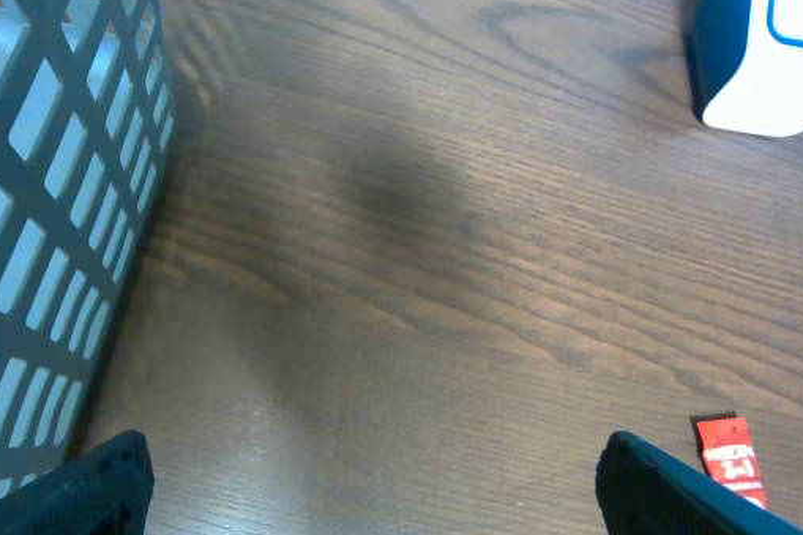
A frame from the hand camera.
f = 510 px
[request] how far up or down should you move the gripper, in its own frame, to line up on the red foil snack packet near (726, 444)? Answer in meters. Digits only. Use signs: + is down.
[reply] 0.15
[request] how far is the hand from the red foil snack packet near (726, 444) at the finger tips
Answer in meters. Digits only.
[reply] 0.31
